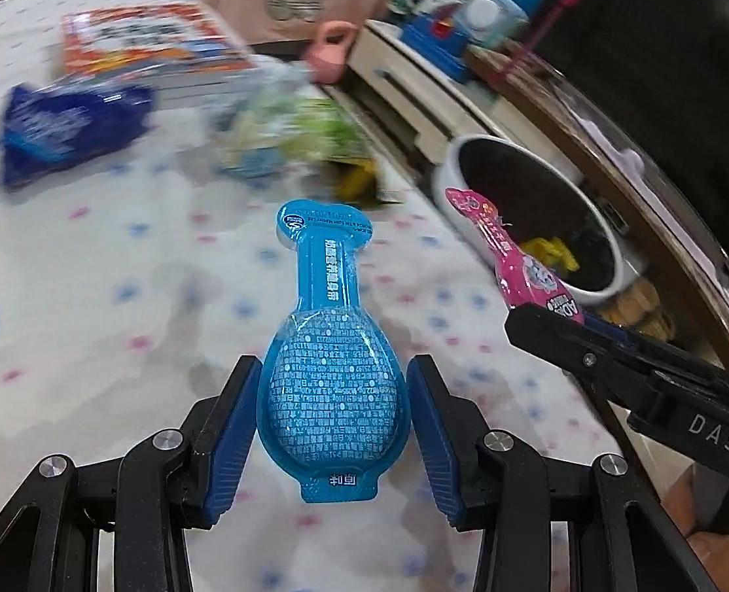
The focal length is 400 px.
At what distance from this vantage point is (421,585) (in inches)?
5.98

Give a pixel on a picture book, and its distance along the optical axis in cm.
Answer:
(142, 36), 26.6 cm

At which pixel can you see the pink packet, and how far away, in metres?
(509, 252), 0.166 metres

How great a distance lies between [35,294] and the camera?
0.152 meters

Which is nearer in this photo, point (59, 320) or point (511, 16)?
point (59, 320)

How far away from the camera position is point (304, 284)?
127 millimetres

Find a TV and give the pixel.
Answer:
(712, 63)

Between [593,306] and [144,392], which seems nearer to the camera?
[144,392]

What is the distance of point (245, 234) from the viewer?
9.01 inches

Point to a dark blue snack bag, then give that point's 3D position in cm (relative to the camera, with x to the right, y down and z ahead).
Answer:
(64, 135), at (-17.2, -9.0, 17.2)

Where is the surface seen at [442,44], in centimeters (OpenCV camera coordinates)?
(25.9, -77.9, 107.2)

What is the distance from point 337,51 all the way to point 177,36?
1.255 meters

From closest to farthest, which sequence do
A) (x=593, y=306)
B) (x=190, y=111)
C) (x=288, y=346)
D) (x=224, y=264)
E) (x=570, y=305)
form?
(x=288, y=346) < (x=570, y=305) < (x=224, y=264) < (x=190, y=111) < (x=593, y=306)

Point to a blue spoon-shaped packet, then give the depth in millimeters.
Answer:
(329, 357), 110 millimeters

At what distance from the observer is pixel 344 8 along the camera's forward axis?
1.210 meters

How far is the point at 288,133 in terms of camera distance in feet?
0.729

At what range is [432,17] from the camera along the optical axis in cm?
108.3

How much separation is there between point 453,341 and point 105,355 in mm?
194

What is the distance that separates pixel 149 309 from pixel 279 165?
0.130m

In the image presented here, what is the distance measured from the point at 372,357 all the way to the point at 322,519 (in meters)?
0.094

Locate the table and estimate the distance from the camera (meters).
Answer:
(25, 324), 0.142 meters

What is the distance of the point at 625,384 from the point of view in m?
0.098

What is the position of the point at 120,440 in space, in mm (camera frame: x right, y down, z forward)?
(-100, 63, 140)
